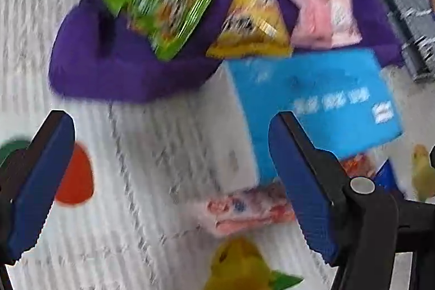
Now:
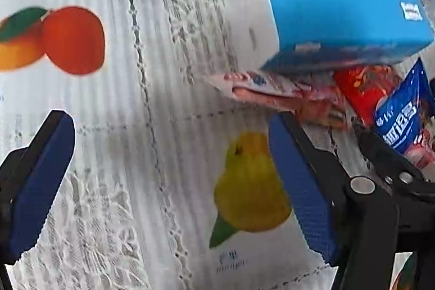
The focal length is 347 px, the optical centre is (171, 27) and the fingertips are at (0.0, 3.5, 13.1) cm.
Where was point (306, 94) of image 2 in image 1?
[282, 210]
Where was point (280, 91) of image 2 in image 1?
[258, 213]
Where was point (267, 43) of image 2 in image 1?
[246, 174]
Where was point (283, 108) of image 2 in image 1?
[262, 224]
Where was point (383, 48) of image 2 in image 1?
[355, 154]
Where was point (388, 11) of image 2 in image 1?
[360, 120]
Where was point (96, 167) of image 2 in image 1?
[99, 284]
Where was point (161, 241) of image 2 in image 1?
out of view
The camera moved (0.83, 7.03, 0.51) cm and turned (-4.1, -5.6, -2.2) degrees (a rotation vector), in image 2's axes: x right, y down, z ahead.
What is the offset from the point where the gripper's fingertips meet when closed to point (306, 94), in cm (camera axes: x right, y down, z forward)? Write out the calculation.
Match in image 1: (282, 210)
Lens distortion: too large to triangulate
Estimated depth ≈ 19.6 cm
Right of the camera ≈ 8.2 cm
Down from the camera ≈ 4.0 cm
Offset = (right, down, depth) − fingertips = (8.2, 4.0, 19.6) − (0.0, 3.5, 13.1) = (8.2, 0.5, 6.5) cm
Is that point where the fingertips would close? no
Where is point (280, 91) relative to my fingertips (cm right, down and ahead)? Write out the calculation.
Match in image 1: (258, 213)
Lens distortion: too large to triangulate
Estimated depth ≈ 18.9 cm
Right of the camera ≈ 6.2 cm
Down from the camera ≈ 3.6 cm
Offset = (right, down, depth) − fingertips = (6.2, 3.6, 18.9) − (0.0, 3.5, 13.1) = (6.2, 0.1, 5.8) cm
Is that point where the fingertips would close? no
